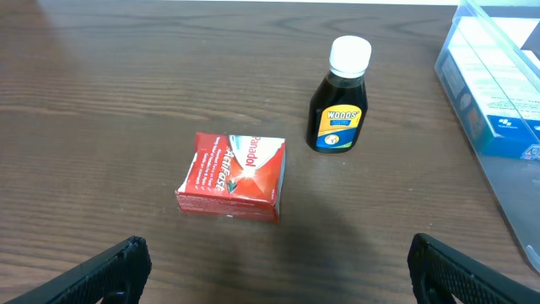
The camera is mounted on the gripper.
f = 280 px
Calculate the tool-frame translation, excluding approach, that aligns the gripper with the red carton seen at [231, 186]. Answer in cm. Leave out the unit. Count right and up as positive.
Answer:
[-3.2, -4.8]
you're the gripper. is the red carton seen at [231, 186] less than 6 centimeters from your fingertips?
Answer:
No.
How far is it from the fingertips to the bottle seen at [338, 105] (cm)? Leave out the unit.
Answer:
16.8
